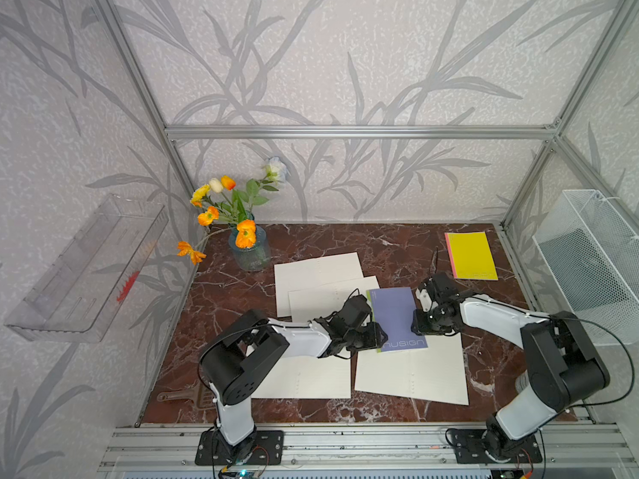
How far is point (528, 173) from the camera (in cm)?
108.9
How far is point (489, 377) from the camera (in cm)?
86.4
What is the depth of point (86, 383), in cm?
70.0
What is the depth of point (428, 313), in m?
0.85
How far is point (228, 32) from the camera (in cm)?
78.2
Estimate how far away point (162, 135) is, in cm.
94.5
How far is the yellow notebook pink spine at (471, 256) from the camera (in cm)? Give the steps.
Opposite edges: (449, 257), (493, 255)
Physical size ~ 16.3 cm
Size in pixels = sqrt((493 - 449)**2 + (257 - 255)**2) = 44 px
Focal length ~ 310 px
Distance from the camera = focal length * physical size / size in pixels = 310 * 16.3 / 44 = 114.8 cm
